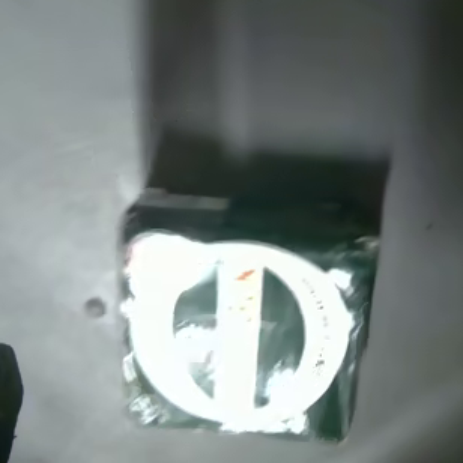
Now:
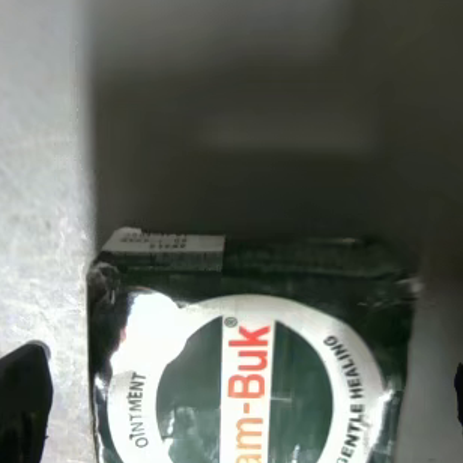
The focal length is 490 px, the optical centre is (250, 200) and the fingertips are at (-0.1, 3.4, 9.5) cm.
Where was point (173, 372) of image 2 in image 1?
[185, 299]
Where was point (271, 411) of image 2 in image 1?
[259, 334]
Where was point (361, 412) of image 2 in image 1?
[328, 339]
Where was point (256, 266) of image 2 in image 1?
[251, 220]
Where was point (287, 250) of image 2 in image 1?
[277, 209]
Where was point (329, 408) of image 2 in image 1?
[303, 334]
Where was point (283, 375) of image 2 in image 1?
[269, 307]
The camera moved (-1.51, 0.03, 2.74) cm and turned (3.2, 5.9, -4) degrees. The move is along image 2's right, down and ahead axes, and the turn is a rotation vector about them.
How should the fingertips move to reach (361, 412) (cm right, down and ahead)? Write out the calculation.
Match in image 1: (328, 339)
Lens distortion: small
Without the rotation = (328, 339) rotated by (-3.2, -5.9, 4) degrees = (267, 371)
Disparity in x = 267 - 361 = -94 px
Pixels from centre = 267 - 250 = 17 px
Depth = (focal length * move right - pixels from centre * move ahead) / disparity = (490 * (-1.51) - 17 * 2.74) / (-94) = (-739.9 - 46.58) / (-94) = -786.48 / (-94) = 8.4 cm
Right of the camera = (x - centre x) * depth / focal length = (361 - 250) * 8.4 / 490 = 1.9 cm
Down from the camera = (y - centre y) * depth / focal length = (412 - 200) * 8.4 / 490 = 3.6 cm
From the fingertips = (right, down, depth) - fingertips = (1.9, 3.6, 8.4) - (-0.1, 3.4, 9.5) = (2.0, 0.2, -1.1) cm
Between the fingers? maybe
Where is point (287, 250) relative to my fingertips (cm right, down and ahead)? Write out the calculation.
Match in image 1: (277, 209)
Lens distortion: small
Without the rotation = (277, 209) rotated by (-3.2, -5.9, 4) degrees = (225, 237)
Disparity in x = 225 - 287 = -62 px
Pixels from centre = 225 - 250 = -25 px
Depth = (focal length * move right - pixels from centre * move ahead) / disparity = (490 * (-1.51) - (-25) * 2.74) / (-62) = (-739.9 - (-68.5)) / (-62) = -671.4 / (-62) = 10.8 cm
Right of the camera = (x - centre x) * depth / focal length = (287 - 250) * 10.8 / 490 = 0.8 cm
Down from the camera = (y - centre y) * depth / focal length = (250 - 200) * 10.8 / 490 = 1.1 cm
From the fingertips = (right, down, depth) - fingertips = (0.8, 1.1, 10.8) - (-0.1, 3.4, 9.5) = (0.9, -2.3, 1.3) cm
Between the fingers? no
